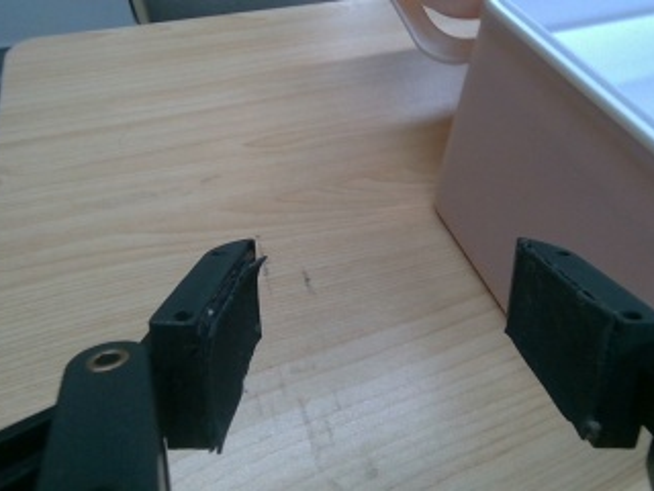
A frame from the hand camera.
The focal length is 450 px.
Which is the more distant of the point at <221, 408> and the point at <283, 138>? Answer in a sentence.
Between the point at <283, 138> and the point at <221, 408>, the one that lies farther from the camera is the point at <283, 138>.
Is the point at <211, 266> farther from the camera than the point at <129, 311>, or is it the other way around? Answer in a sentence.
For the point at <211, 266> versus the point at <129, 311>, the deeper object is the point at <129, 311>.
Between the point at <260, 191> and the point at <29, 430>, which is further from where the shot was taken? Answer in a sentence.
In this photo, of the point at <29, 430> and the point at <260, 191>, the more distant one is the point at <260, 191>.
